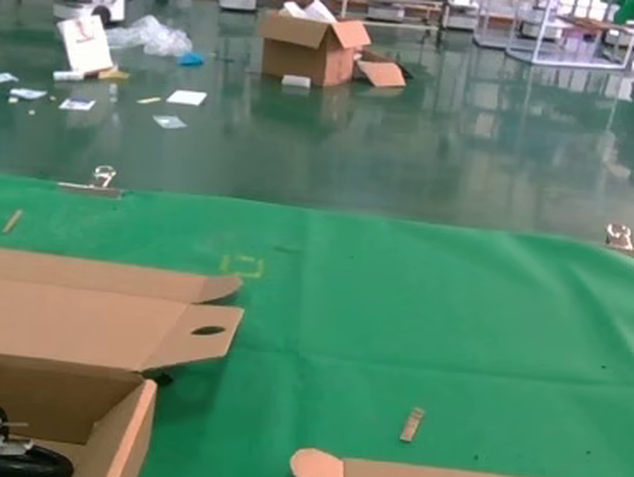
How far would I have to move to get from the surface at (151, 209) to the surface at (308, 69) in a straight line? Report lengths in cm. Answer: 356 cm
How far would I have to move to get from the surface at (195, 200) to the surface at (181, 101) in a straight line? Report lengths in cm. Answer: 310 cm
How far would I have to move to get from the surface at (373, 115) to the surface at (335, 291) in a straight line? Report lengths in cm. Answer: 329 cm
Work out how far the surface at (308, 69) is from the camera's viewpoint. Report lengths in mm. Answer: 4120 mm
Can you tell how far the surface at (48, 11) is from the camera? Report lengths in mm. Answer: 5157 mm
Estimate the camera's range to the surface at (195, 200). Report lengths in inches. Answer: 29 in
